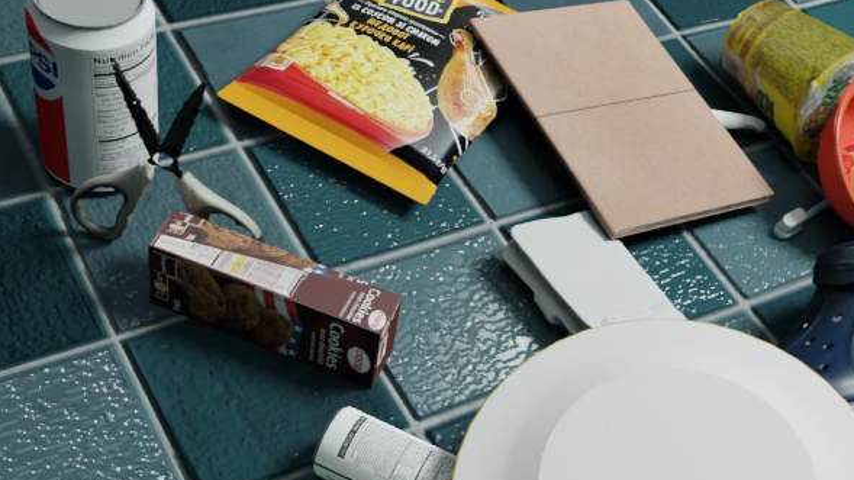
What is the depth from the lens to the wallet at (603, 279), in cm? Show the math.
Edge pixels: (512, 228), (683, 318)
Real size across the line of sight ≈ 12.4 cm
Size in the image = √((683 - 512)² + (318 - 228)²) = 193 px
Focal length ≈ 1330 px
Distance = focal length × real size / size in the image = 1330 × 12.4 / 193 = 85.5 cm
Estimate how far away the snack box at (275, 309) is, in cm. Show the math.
Edge pixels: (149, 248), (393, 344)
Real size across the line of sight ≈ 15.2 cm
Size in the image = √((393 - 149)² + (344 - 248)²) = 262 px
Distance = focal length × real size / size in the image = 1330 × 15.2 / 262 = 77.2 cm
